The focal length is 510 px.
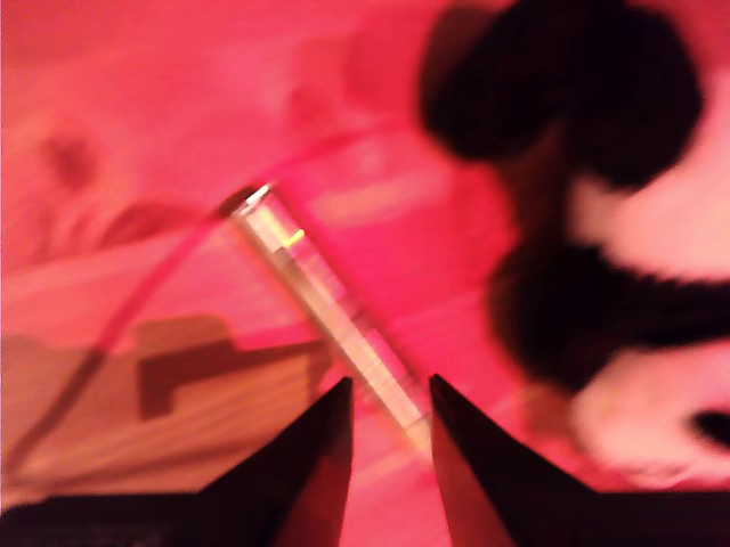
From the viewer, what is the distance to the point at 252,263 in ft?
0.491

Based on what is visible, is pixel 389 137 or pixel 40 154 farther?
pixel 389 137

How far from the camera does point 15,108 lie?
12.4 cm

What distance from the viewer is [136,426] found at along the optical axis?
14.5cm

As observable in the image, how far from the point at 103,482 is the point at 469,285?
0.125 m

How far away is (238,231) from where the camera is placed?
0.147 meters

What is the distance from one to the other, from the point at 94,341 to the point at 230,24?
0.302 feet

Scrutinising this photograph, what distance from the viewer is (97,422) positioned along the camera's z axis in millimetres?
141

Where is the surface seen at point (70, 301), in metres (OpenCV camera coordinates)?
(-0.080, 0.005, 0.135)

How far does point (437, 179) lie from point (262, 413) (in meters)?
0.092

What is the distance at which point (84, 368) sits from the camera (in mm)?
138

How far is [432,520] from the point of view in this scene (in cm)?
18.6

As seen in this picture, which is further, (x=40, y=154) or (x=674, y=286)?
(x=674, y=286)

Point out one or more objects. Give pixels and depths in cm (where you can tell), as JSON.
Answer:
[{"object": "panda", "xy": [605, 228]}, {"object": "pointer", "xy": [332, 309], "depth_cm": 16.0}]

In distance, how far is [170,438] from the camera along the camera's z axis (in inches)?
5.87

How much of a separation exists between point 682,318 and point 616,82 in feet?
0.250

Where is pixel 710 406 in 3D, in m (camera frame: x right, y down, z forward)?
(0.106, 0.039, 0.166)
